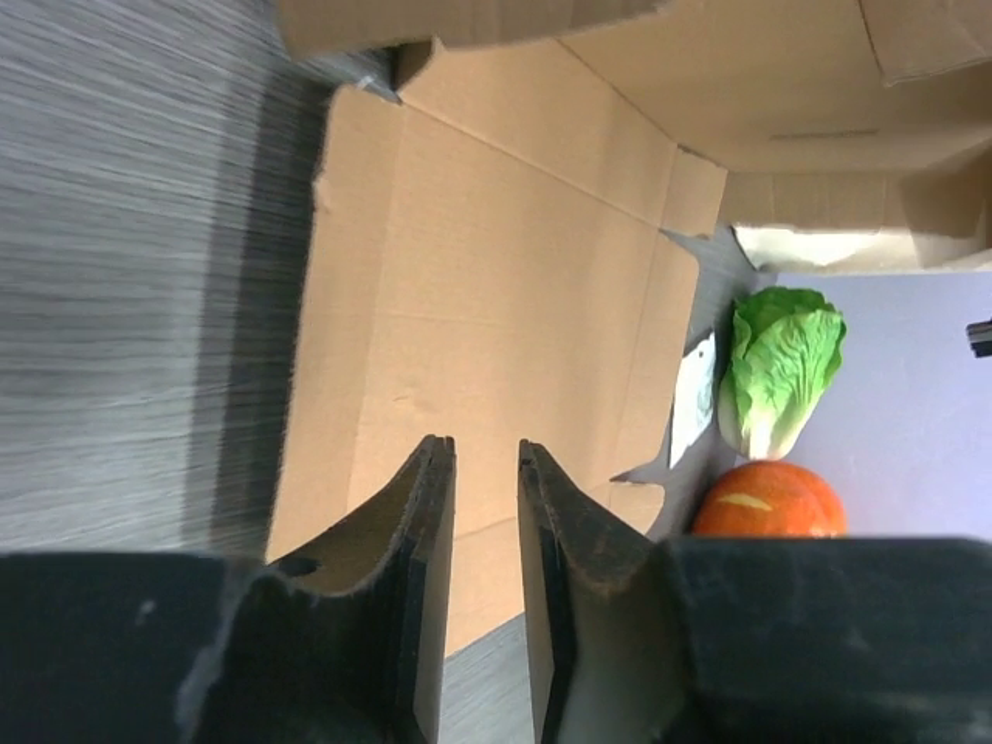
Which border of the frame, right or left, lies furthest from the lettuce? left
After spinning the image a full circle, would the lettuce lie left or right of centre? right
